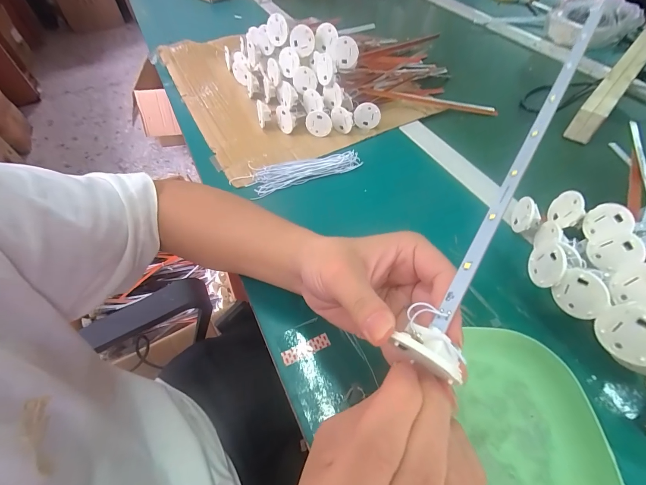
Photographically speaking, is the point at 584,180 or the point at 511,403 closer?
the point at 511,403

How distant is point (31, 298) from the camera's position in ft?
0.751

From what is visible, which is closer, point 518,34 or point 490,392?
point 490,392

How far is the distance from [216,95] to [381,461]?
591mm

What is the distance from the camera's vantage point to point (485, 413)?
24.0cm

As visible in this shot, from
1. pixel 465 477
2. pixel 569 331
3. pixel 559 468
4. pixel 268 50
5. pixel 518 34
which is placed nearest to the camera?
pixel 465 477

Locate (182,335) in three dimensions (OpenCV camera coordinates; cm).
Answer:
(-31.5, 20.8, 68.3)

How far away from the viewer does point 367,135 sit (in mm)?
461

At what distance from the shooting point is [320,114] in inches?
16.95

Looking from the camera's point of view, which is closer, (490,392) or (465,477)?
(465,477)

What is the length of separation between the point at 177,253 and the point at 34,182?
0.415 feet

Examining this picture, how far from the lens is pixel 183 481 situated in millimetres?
321

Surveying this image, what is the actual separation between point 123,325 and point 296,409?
0.346m

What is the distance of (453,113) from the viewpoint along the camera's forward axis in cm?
50.8

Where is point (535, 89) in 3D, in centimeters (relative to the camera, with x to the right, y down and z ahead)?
(39.4, -28.3, 56.3)

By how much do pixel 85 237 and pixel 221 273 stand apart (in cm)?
67.8

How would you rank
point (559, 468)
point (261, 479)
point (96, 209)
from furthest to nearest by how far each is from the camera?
point (261, 479), point (96, 209), point (559, 468)

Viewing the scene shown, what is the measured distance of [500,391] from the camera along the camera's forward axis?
0.810ft

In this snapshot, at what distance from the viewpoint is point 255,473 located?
0.431 metres

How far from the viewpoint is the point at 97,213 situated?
10.18 inches

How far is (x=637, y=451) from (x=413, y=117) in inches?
17.80

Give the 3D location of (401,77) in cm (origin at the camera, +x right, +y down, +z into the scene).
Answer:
(14.3, -30.0, 55.4)

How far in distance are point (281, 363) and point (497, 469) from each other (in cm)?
17.9
